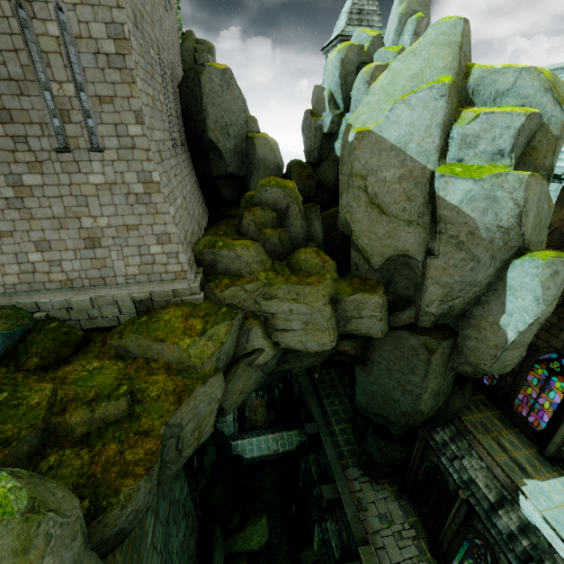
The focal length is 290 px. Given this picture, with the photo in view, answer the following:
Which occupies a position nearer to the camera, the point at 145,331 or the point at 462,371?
the point at 145,331

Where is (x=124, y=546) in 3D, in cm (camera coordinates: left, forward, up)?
(409, 746, -686)

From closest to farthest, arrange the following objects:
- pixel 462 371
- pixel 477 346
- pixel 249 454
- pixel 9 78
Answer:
pixel 9 78
pixel 477 346
pixel 462 371
pixel 249 454

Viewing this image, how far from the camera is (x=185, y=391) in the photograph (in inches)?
324

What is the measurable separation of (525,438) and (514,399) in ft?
6.03

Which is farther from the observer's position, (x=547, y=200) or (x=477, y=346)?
(x=477, y=346)

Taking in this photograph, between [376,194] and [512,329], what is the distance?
715 cm

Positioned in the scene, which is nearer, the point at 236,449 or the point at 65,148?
the point at 65,148

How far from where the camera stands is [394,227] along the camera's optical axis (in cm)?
1157

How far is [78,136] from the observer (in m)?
9.15

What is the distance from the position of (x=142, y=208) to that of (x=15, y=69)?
15.5ft

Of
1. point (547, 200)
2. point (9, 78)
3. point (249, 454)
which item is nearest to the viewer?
point (9, 78)

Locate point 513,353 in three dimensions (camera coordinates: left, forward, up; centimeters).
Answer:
(-890, 1102, -278)

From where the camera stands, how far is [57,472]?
632 cm

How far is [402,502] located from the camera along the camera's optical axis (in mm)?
18142

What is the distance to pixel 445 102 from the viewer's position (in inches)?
394

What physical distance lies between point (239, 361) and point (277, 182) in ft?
29.5

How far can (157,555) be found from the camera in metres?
9.88

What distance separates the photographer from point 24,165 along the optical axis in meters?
9.16

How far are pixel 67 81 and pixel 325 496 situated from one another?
2365 cm

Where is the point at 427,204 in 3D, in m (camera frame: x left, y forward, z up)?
(-5.53, 10.91, 2.94)

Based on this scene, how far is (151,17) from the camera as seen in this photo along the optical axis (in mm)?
11645

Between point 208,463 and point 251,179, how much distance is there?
1835 centimetres
